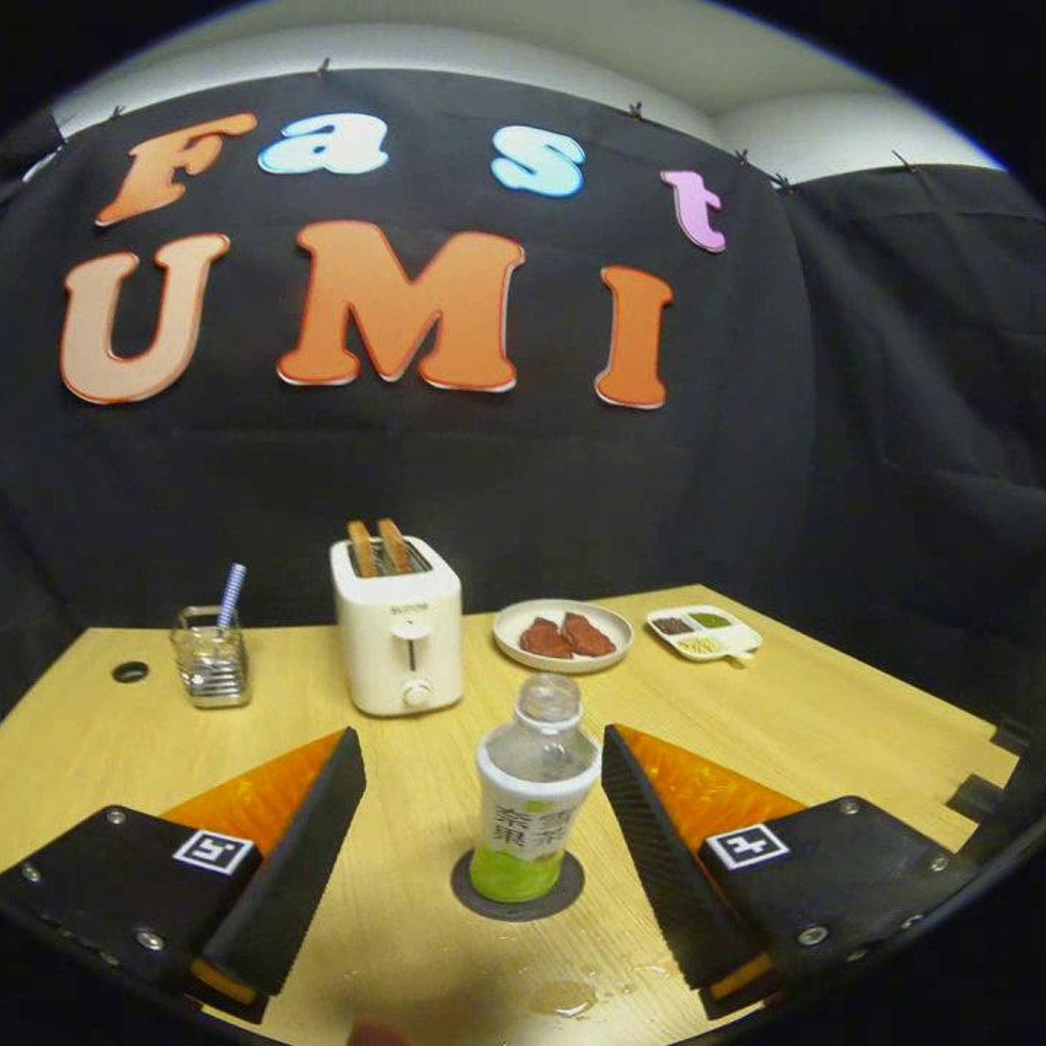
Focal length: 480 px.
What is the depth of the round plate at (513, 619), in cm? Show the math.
Real size ≈ 19.3 cm
Edges: (494, 636), (632, 636)
Size in pixels = 632 - 494 = 138 px
Depth = focal length · real size / size in pixels = 480 · 19.3 / 138 = 67.1 cm
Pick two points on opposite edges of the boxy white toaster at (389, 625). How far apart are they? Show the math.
Real size ≈ 11.6 cm
Edges: (341, 632), (461, 615)
Size in pixels = √((461 - 341)² + (632 - 615)²) = 121 px
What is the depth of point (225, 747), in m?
0.366
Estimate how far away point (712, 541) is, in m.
0.944
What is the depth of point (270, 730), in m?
0.406
